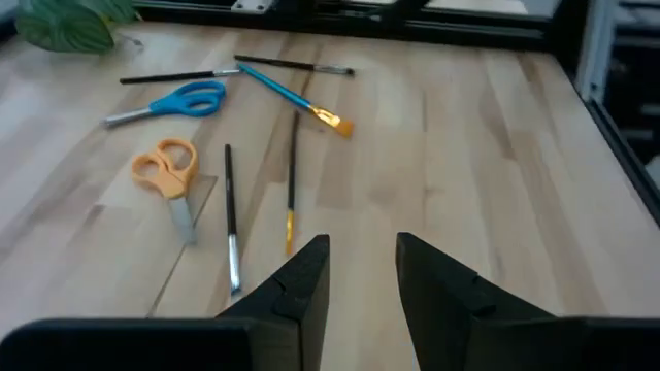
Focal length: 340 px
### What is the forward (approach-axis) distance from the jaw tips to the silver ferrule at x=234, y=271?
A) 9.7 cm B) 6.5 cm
A

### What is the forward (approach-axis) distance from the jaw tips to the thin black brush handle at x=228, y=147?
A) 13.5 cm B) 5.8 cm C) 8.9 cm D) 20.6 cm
D

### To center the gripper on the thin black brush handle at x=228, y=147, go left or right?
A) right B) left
B

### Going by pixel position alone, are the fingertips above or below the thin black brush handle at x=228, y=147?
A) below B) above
A

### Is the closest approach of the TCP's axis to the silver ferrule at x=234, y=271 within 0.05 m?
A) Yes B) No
B

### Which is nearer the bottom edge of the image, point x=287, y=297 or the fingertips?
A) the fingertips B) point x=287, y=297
B

